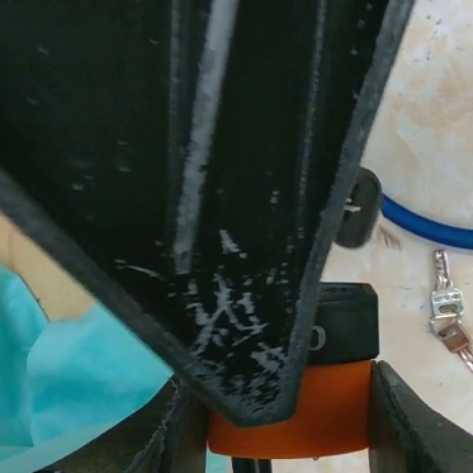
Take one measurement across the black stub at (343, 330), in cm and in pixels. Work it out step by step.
Actual size: about 1.9 cm
Opposite edges: (343, 283), (343, 363)
Size in pixels = 363 - 283 = 80 px
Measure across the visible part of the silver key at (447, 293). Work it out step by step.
Actual size: about 3.7 cm
Opposite edges: (447, 258), (447, 318)
Size in pixels = 318 - 258 = 60 px
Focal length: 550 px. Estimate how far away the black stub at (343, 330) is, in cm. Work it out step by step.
Depth = focal length * actual size / size in pixels = 550 * 1.9 / 80 = 13.1 cm
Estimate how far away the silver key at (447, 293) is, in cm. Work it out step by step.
Depth = focal length * actual size / size in pixels = 550 * 3.7 / 60 = 33.9 cm
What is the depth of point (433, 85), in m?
0.333
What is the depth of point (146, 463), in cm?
8.3
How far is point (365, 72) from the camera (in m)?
0.070
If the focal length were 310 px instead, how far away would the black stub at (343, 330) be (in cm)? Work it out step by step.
Depth = focal length * actual size / size in pixels = 310 * 1.9 / 80 = 7.4 cm
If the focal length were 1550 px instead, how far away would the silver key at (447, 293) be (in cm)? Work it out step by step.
Depth = focal length * actual size / size in pixels = 1550 * 3.7 / 60 = 95.6 cm
